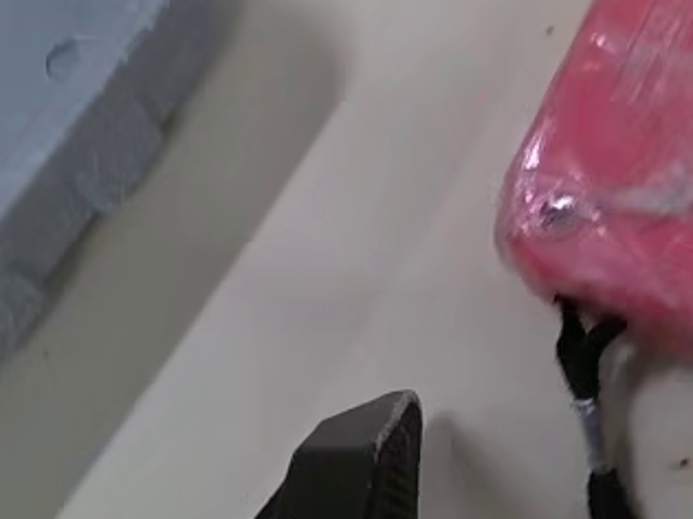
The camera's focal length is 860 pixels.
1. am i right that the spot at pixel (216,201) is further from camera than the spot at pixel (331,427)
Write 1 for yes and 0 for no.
1
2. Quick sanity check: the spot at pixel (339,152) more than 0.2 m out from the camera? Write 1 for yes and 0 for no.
0
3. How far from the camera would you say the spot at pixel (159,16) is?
around 0.119 m
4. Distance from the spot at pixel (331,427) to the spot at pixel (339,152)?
around 0.043 m
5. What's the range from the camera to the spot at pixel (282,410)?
around 0.113 m
